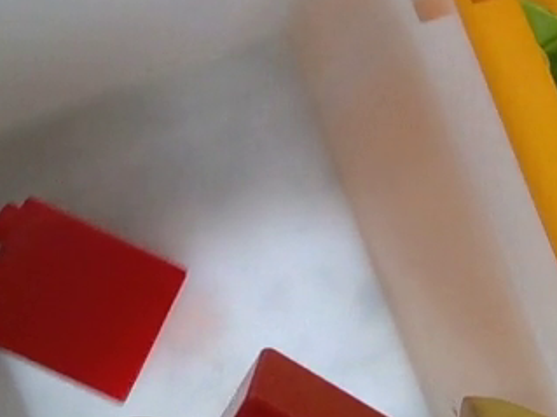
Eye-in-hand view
From where this photo was taken, how far away is the spot at pixel (261, 241) in inches?
7.3 inches
Depth of the spot at pixel (208, 124) minus depth of the spot at pixel (386, 72) in inches?
2.2 inches
What's the camera depth reading for the spot at pixel (63, 189) in inches?
7.0 inches
For this photo, is the spot at pixel (257, 61) or the spot at pixel (9, 75) closer to the camera?
the spot at pixel (9, 75)
